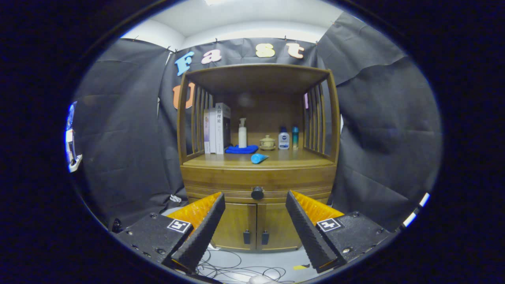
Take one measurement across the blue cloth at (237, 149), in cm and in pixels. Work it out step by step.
Physical span ≈ 15.3 cm
Opposite edges: (226, 149), (257, 149)
Span in pixels = 257 - 226 = 31 px
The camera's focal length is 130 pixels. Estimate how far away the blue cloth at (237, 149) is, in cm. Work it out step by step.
Depth = focal length × physical span / span in pixels = 130 × 15.3 / 31 = 64.2 cm
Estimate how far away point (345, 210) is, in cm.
71.4
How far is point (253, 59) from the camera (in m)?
0.94
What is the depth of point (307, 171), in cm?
37.4
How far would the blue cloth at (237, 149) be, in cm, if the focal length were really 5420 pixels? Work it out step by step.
Depth = focal length × physical span / span in pixels = 5420 × 15.3 / 31 = 2675.0 cm
